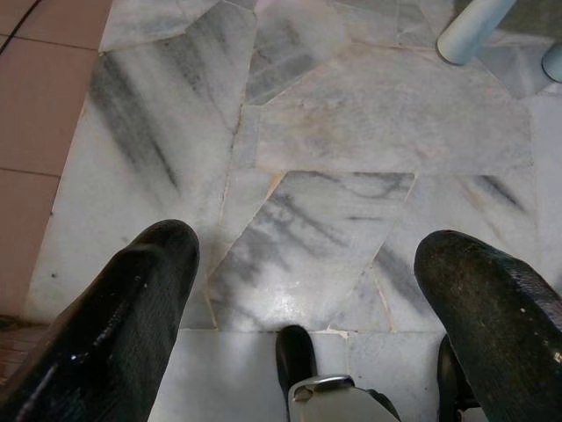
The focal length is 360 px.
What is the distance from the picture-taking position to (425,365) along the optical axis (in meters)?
0.66

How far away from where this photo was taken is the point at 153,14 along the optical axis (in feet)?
2.59

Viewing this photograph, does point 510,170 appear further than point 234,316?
Yes

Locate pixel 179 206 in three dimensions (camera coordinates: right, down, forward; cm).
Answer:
(-20.4, -1.5, 70.0)

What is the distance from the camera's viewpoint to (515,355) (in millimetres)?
63

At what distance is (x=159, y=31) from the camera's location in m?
0.78

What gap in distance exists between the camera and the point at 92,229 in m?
0.68

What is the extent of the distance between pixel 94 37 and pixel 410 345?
0.91m

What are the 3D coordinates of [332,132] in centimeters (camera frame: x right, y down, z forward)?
(10.1, -17.2, 75.5)

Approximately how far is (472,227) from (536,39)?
511 mm

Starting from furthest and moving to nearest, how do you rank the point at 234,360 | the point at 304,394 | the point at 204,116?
the point at 204,116 > the point at 234,360 > the point at 304,394

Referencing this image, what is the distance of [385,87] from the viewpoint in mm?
790

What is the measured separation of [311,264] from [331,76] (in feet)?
1.36

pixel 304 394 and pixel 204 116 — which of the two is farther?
pixel 204 116

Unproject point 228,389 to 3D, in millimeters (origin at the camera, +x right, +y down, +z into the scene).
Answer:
(-97, 308, 628)

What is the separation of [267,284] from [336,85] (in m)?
0.45

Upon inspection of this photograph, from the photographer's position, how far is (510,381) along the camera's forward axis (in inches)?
2.50

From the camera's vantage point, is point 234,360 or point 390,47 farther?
point 390,47

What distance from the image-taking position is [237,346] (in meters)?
0.65

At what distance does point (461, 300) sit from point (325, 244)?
2.036 feet

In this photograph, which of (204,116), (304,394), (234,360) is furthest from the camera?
(204,116)

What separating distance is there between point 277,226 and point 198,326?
23.4 centimetres

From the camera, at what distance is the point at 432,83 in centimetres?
80.1
